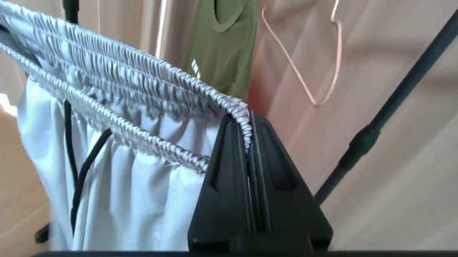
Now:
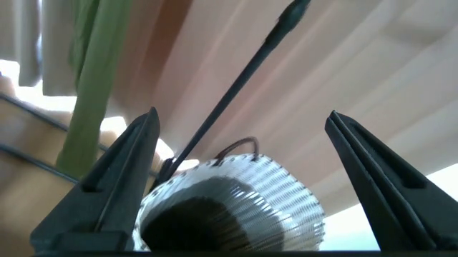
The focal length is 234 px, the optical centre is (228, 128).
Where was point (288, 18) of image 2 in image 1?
[359, 145]
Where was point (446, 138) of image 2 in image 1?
out of view
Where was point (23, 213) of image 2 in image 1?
out of view
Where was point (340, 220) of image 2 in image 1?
out of view
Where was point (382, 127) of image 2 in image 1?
out of view
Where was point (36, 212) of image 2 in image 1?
out of view
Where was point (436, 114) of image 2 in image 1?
out of view
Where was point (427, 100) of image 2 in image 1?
out of view
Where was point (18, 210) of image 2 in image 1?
out of view
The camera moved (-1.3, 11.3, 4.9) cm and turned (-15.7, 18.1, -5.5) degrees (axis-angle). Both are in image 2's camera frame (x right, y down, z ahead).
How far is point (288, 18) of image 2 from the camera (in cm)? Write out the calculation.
Same point in image 1: (359, 145)
Lens distortion: small
With the camera's turn undone = (359, 145) rotated by (15.7, -18.1, 5.5) degrees = (276, 90)
Shift in y = 90 - 18 = 72 px
Pixels from centre = 90 - 128 = -38 px
Depth = (focal length × move down - pixels from centre × move ahead) / shift = (234 × 11.3 - (-38) × 4.9) / 72 = (2644.2 - (-186.2)) / 72 = 2830.4 / 72 = 39.3 cm
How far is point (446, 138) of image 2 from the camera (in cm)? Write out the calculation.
Same point in image 1: out of view, so can't triangulate
Depth ≈ 67.9 cm
